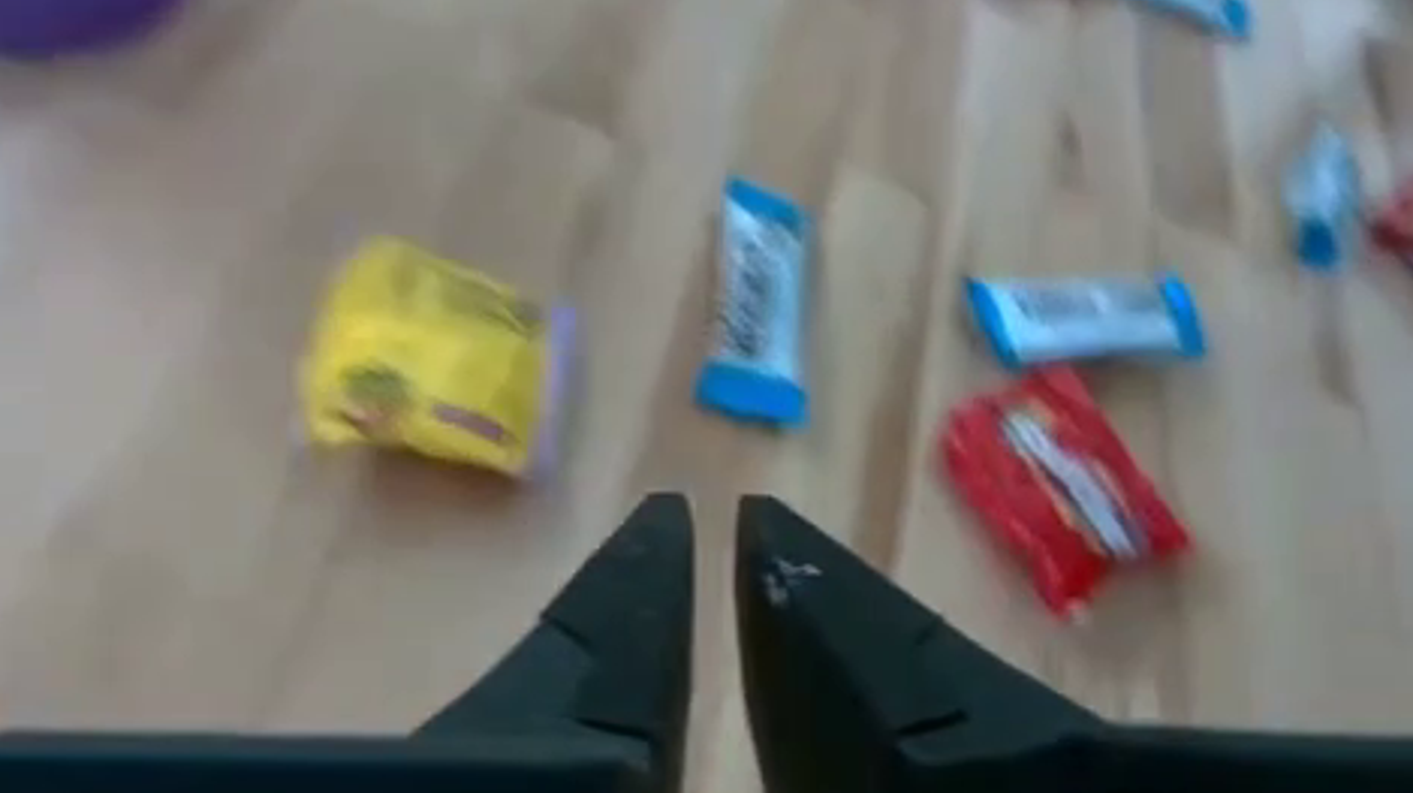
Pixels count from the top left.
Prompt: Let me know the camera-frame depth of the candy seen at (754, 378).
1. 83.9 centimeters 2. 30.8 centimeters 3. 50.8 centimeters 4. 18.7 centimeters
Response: 2.

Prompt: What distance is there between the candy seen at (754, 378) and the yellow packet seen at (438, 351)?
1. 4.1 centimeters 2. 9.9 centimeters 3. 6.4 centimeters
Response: 2.

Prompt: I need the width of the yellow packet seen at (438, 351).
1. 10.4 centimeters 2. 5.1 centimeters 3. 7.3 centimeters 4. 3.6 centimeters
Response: 3.

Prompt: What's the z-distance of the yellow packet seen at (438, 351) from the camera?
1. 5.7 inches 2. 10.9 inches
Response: 2.

